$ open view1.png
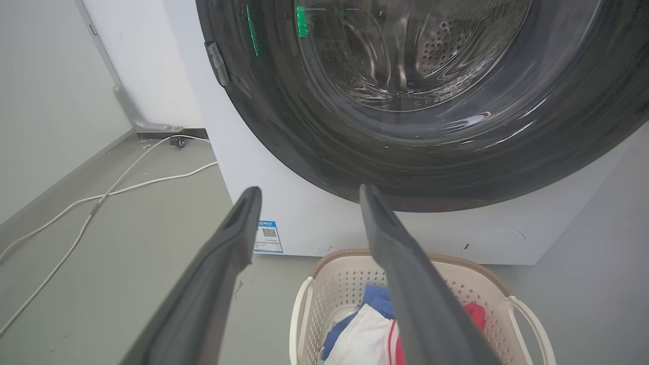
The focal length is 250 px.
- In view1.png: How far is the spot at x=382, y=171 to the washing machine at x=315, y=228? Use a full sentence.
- The spot at x=382, y=171 and the washing machine at x=315, y=228 sit about 208 millimetres from each other.
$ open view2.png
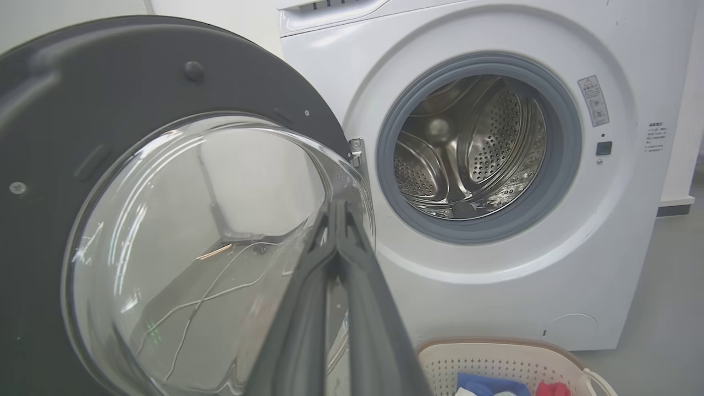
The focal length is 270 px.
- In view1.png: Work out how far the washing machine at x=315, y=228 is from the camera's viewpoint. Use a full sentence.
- Along the camera's viewing axis, the washing machine at x=315, y=228 is 485 millimetres out.
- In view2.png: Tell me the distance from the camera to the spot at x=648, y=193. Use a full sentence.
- The distance from the camera to the spot at x=648, y=193 is 420 millimetres.
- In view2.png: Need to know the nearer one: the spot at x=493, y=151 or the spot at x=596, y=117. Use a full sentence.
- Checking the spot at x=493, y=151 against the spot at x=596, y=117, the one with less depth is the spot at x=596, y=117.
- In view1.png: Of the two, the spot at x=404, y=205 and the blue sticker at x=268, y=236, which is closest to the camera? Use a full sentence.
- Checking the spot at x=404, y=205 against the blue sticker at x=268, y=236, the one with less depth is the spot at x=404, y=205.
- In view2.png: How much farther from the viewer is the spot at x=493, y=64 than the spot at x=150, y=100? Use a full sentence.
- The depth gap between the spot at x=150, y=100 and the farther spot at x=493, y=64 is 198 millimetres.
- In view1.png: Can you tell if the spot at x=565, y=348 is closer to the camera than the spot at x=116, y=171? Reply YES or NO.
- YES.
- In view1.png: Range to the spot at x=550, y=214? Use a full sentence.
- Along the camera's viewing axis, the spot at x=550, y=214 is 405 millimetres out.
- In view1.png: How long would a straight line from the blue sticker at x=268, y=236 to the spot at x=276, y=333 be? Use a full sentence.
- Measured point to point, the blue sticker at x=268, y=236 and the spot at x=276, y=333 are 178 millimetres apart.
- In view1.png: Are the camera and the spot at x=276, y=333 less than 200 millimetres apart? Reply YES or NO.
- NO.
